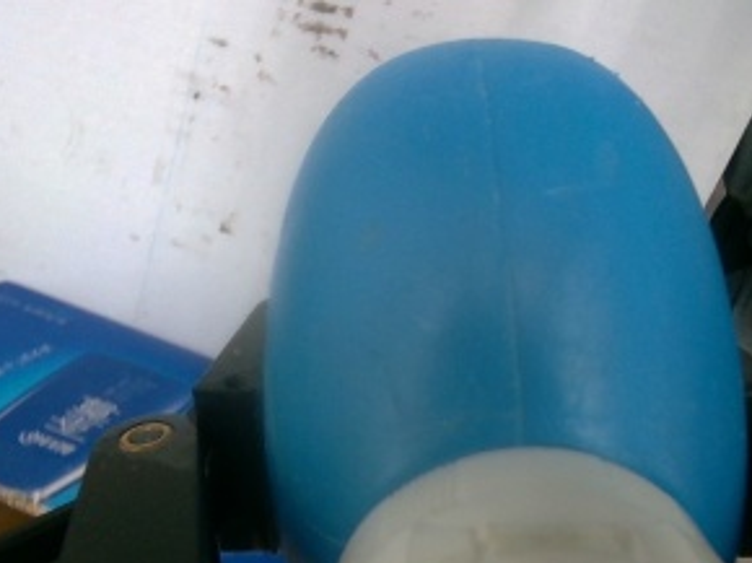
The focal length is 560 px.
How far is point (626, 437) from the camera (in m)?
0.06
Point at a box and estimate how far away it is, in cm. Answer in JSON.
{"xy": [6, 374], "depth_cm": 26.7}
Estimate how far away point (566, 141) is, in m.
0.08
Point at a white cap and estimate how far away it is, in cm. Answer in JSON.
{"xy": [527, 535], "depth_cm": 5.1}
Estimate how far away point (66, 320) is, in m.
0.33
